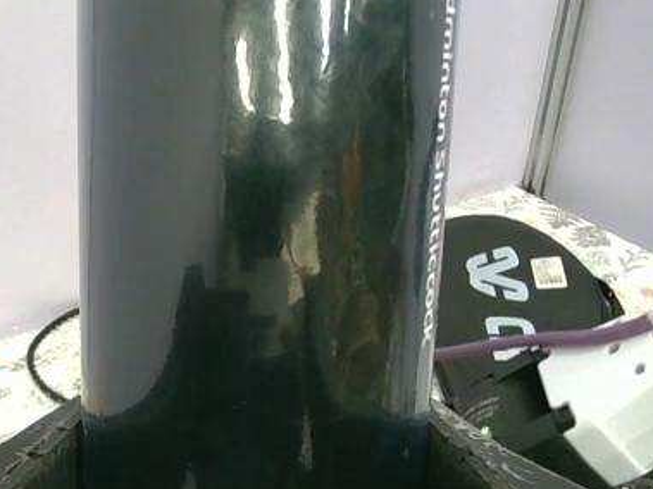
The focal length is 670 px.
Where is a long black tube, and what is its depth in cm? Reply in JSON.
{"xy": [266, 71], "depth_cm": 9.0}
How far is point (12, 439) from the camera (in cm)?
11.1
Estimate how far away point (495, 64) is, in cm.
94.3
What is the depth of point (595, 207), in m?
1.02
